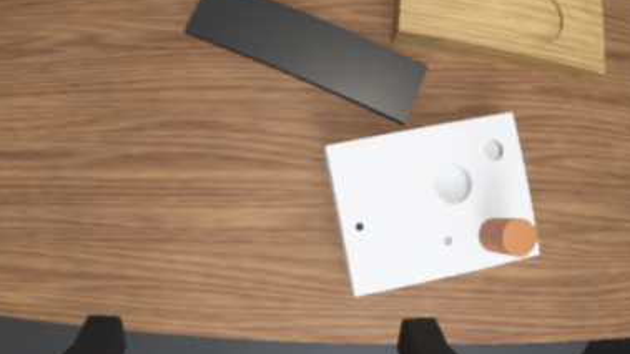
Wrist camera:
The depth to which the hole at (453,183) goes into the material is 1 cm.
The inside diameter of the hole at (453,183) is 2 cm.
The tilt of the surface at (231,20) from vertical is 90°.
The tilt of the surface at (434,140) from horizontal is 0°.
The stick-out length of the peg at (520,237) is 3 cm.
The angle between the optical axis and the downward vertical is 5°.
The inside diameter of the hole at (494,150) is 1 cm.
